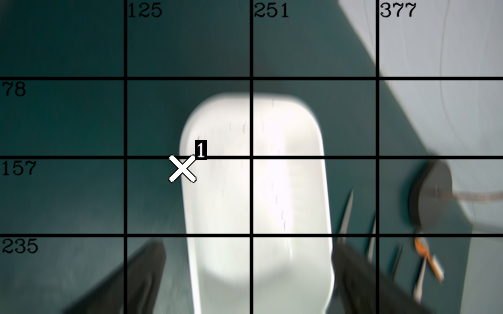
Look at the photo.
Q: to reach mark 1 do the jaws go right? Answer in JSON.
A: {"answer": false}
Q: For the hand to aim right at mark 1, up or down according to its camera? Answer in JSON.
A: {"answer": "up"}
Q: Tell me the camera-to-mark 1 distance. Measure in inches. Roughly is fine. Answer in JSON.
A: {"answer_in": 6}
